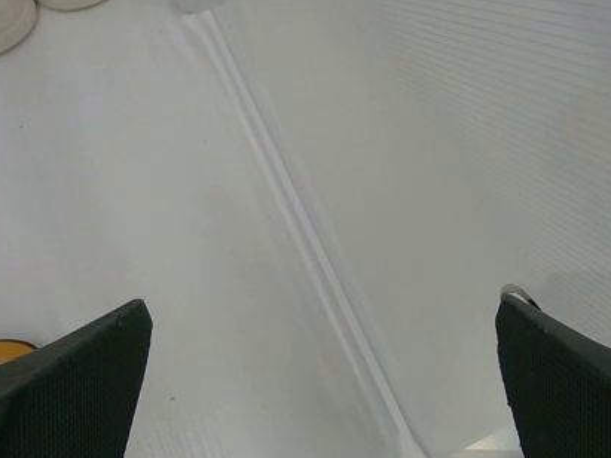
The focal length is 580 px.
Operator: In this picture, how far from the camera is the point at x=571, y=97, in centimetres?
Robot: About 46.1 centimetres.
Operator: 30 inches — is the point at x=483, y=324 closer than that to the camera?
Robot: Yes.
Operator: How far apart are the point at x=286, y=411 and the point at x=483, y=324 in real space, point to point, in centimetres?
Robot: About 14.6 centimetres.
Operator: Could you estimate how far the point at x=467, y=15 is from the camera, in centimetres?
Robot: About 48.7 centimetres.
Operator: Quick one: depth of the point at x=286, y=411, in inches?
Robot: About 14.8 inches.
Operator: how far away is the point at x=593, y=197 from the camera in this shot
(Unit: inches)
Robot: About 17.0 inches.
